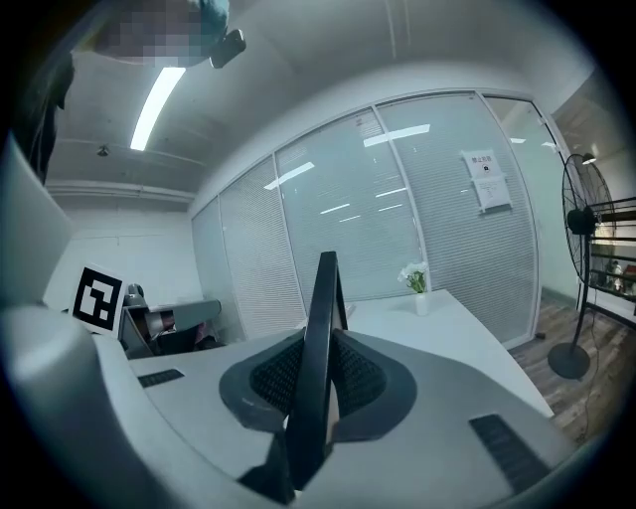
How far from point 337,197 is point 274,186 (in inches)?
27.41

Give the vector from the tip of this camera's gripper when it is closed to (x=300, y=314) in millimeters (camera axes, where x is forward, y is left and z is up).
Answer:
(1319, 181, -541)

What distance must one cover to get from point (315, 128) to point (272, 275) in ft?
5.071

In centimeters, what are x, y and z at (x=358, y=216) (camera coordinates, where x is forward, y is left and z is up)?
(113.4, -30.3, 30.4)

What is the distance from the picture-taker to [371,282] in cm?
112.9

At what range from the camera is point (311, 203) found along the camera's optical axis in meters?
1.287

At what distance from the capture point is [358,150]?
1.080m

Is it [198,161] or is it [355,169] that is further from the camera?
[198,161]

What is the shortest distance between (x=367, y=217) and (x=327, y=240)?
37.3cm

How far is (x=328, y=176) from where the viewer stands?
1.204m

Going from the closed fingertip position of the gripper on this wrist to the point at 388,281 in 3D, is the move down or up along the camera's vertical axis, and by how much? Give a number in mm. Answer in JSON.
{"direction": "down", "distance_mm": 152}

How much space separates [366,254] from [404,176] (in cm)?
67.2

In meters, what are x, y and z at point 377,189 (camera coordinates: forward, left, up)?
(1.055, -0.442, 0.503)

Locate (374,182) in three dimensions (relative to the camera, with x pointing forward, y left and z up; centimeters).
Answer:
(106.0, -42.4, 56.3)

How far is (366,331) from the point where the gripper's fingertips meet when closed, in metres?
0.709

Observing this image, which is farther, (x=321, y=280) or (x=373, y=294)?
(x=373, y=294)

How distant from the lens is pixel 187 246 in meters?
2.245

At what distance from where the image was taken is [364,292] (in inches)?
45.56

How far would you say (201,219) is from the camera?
212.3 centimetres

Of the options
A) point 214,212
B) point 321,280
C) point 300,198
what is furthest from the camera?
point 214,212

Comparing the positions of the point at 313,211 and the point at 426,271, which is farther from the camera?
the point at 313,211

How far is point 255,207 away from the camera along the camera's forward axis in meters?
1.554

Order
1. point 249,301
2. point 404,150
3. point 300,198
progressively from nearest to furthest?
point 404,150
point 300,198
point 249,301

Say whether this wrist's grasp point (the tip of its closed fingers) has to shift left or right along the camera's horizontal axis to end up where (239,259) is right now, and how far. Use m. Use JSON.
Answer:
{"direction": "left", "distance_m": 0.976}

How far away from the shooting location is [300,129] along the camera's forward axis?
1283 millimetres

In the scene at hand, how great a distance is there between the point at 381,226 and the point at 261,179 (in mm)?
1336

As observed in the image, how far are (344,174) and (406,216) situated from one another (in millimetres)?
600
